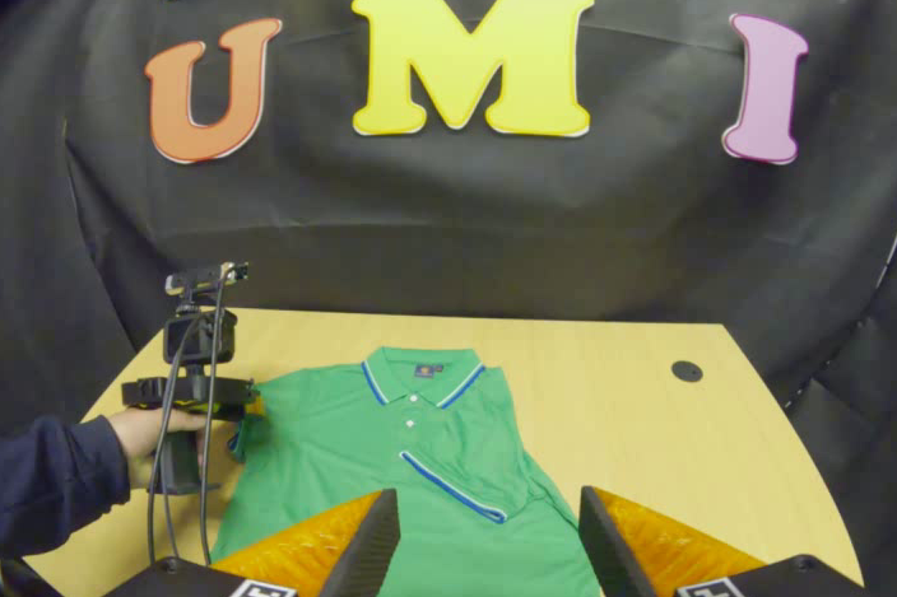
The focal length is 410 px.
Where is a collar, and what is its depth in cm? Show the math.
Position in the image: (395, 383)
Endpoints: (366, 377), (476, 379)
Apparent size = √((476 - 366)² + (379 - 377)²) = 110 px
True size ≈ 16.5 cm
Depth = focal length · true size / apparent size = 410 · 16.5 / 110 = 61.5 cm
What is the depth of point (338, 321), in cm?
72.3
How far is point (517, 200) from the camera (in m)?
0.610
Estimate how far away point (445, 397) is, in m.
0.557
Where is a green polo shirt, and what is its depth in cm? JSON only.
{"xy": [479, 495], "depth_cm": 41.0}
